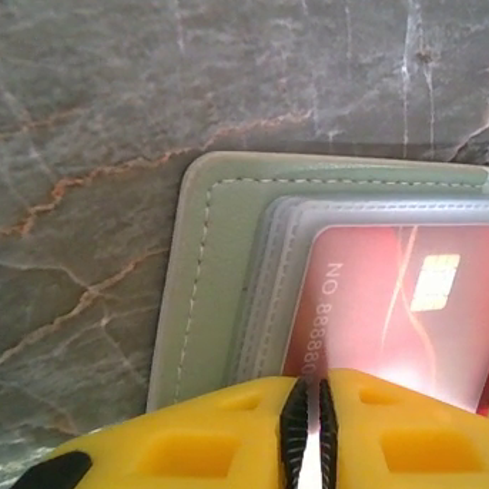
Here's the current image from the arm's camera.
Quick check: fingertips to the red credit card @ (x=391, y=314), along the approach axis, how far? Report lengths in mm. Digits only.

8

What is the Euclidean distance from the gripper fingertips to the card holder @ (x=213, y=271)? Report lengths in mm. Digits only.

28

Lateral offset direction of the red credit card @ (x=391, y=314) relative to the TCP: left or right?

right

